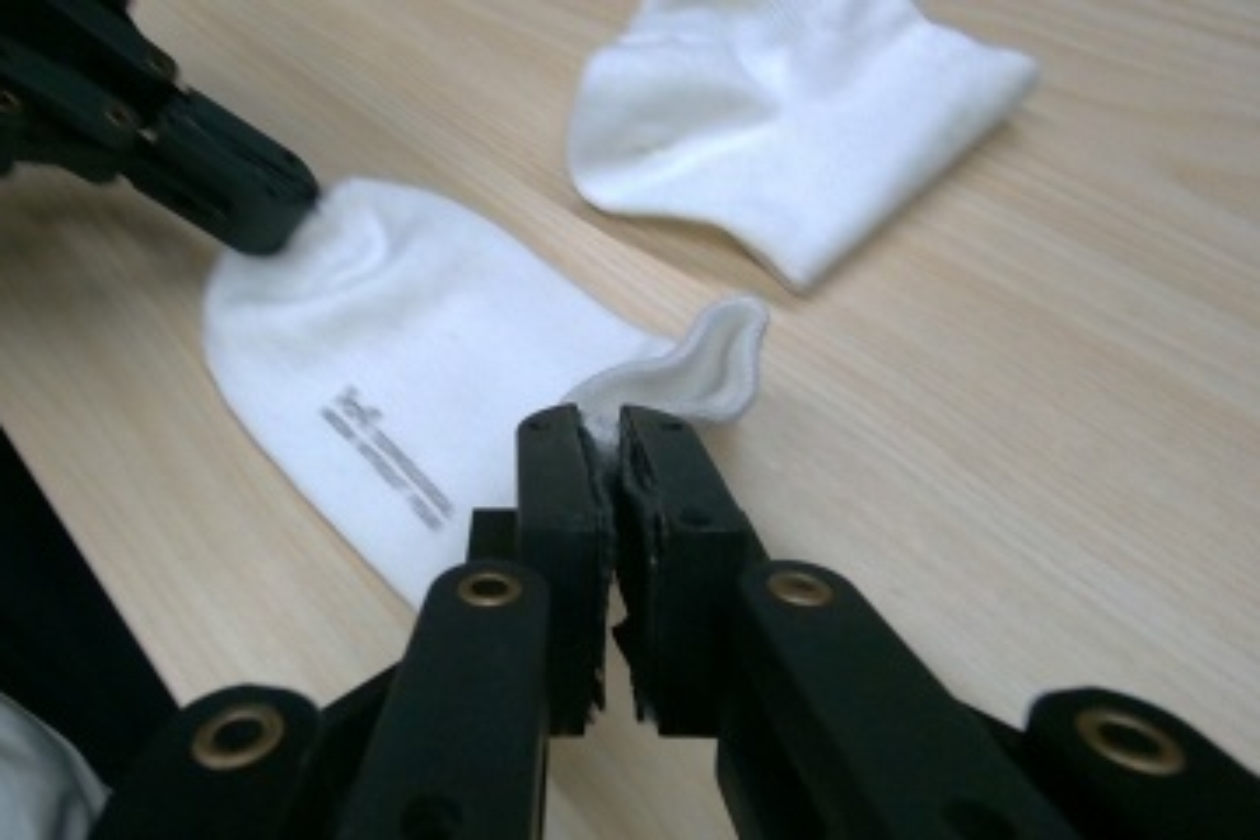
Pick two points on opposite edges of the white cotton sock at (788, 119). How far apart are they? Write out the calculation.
Physical span ≈ 9.2 cm
Opposite edges: (606, 46), (934, 177)
Span in pixels = √((934 − 606)² + (177 − 46)²) = 353 px
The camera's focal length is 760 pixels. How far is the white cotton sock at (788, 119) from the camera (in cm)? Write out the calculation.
Depth = focal length × physical span ÷ span in pixels = 760 × 9.2 ÷ 353 = 19.8 cm
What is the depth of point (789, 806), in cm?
6.3
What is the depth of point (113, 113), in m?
0.180
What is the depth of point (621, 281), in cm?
19.8
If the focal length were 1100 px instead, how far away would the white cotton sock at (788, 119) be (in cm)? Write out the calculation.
Depth = focal length × physical span ÷ span in pixels = 1100 × 9.2 ÷ 353 = 28.7 cm
